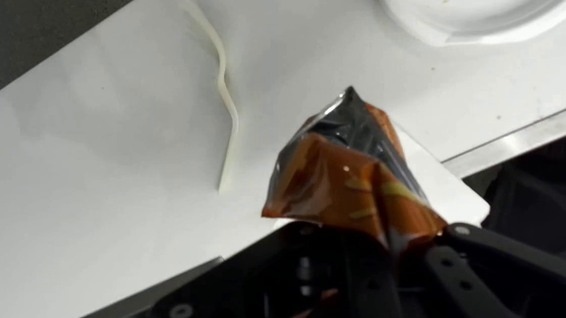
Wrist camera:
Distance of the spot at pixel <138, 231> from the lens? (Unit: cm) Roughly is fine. 32 cm
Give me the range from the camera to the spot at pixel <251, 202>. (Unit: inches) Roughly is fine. 12 in
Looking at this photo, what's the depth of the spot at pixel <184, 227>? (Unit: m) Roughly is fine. 0.31 m
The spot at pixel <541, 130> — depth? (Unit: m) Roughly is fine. 0.25 m
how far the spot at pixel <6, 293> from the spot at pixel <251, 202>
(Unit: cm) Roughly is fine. 26 cm
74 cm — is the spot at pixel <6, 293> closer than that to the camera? Yes
